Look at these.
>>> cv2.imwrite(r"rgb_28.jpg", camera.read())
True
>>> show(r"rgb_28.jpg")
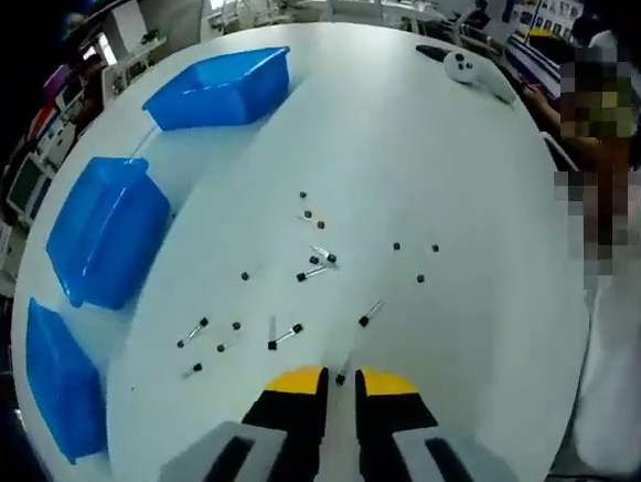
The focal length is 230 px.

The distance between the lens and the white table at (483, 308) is 12.5 centimetres.
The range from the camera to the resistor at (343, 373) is 11.7 centimetres.
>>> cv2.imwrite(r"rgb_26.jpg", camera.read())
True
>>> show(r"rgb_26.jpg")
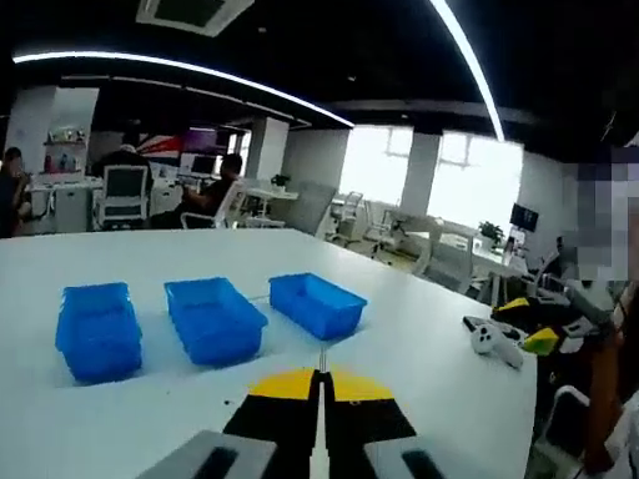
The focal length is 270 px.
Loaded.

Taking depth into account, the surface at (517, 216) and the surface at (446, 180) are 140.9 centimetres apart.
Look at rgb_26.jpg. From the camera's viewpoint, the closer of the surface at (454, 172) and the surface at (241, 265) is the surface at (241, 265).
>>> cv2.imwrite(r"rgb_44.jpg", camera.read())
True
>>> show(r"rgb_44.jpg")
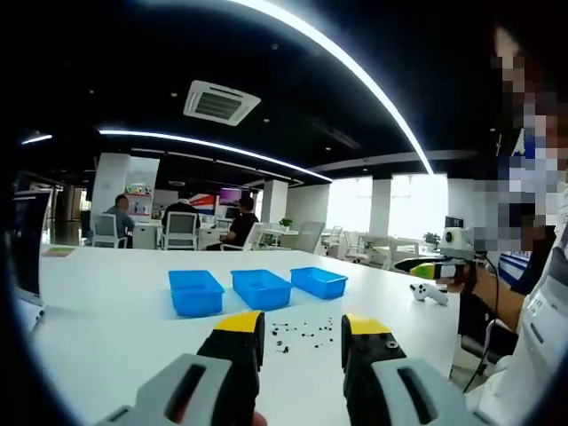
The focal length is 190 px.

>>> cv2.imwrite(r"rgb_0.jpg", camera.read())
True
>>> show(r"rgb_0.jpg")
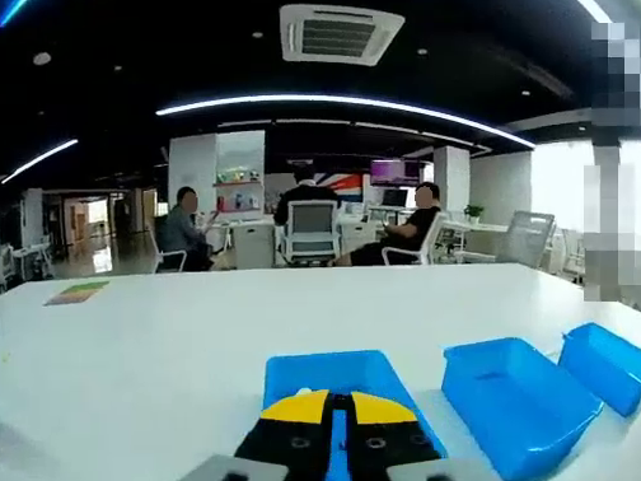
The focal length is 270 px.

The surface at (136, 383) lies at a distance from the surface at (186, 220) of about 239.2 centimetres.
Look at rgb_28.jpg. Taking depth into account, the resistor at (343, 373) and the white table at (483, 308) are 10.3 centimetres apart.
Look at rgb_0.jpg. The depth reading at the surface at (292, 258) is 243.9 centimetres.
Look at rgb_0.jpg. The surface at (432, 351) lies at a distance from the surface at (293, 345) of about 21.5 centimetres.
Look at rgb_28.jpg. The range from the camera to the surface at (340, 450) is 9.5 centimetres.
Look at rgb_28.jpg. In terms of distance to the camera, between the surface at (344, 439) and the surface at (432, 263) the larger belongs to the surface at (432, 263).
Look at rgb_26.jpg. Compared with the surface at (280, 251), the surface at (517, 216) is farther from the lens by 208.4 centimetres.
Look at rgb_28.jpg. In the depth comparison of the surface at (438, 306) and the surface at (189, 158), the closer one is the surface at (438, 306).
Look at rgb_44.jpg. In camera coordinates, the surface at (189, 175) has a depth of 467.9 centimetres.
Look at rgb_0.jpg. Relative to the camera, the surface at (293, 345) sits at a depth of 39.1 centimetres.
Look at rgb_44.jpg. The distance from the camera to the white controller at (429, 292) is 47.4 centimetres.
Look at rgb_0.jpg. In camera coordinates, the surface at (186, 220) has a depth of 237.0 centimetres.
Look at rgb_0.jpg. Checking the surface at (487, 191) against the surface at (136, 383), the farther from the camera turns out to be the surface at (487, 191).
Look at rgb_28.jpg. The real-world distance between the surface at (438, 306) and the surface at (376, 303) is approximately 4.1 centimetres.
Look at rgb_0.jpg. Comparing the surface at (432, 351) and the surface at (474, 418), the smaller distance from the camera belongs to the surface at (474, 418).
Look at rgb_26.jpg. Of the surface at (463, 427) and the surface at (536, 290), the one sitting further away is the surface at (536, 290).
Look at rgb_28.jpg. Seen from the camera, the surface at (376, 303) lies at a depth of 13.4 centimetres.
